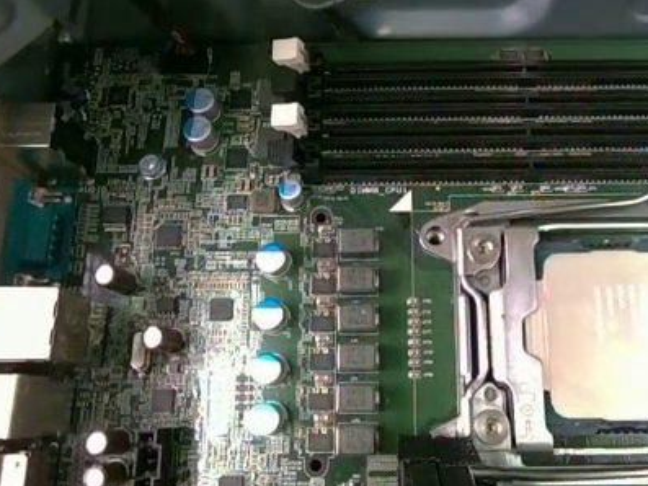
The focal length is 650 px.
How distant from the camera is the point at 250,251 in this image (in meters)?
0.18

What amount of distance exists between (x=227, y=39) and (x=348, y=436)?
12.3 centimetres

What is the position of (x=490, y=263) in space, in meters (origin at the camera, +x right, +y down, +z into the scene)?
(0.045, 0.005, 0.169)

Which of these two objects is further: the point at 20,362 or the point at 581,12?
the point at 581,12

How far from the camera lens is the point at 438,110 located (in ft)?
0.60

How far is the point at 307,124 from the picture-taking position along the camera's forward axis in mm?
176

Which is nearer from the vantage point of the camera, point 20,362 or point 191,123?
point 20,362

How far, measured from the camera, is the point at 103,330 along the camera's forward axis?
183mm

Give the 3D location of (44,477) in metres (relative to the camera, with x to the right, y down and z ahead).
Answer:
(-0.069, 0.058, 0.170)

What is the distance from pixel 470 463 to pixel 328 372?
0.141 ft

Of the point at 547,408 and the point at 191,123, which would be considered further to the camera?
the point at 191,123

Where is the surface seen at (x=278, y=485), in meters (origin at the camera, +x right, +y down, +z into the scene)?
(-0.011, 0.061, 0.169)

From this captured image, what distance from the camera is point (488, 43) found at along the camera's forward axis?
0.627ft

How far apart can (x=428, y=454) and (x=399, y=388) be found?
0.061ft

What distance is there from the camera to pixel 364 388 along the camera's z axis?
164mm

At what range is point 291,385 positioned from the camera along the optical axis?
0.571 feet

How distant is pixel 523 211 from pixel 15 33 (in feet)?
0.43

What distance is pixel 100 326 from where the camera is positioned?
0.18 m

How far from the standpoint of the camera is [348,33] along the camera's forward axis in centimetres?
19.6

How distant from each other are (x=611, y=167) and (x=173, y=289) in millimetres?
128

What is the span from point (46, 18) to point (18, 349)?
7.5 cm
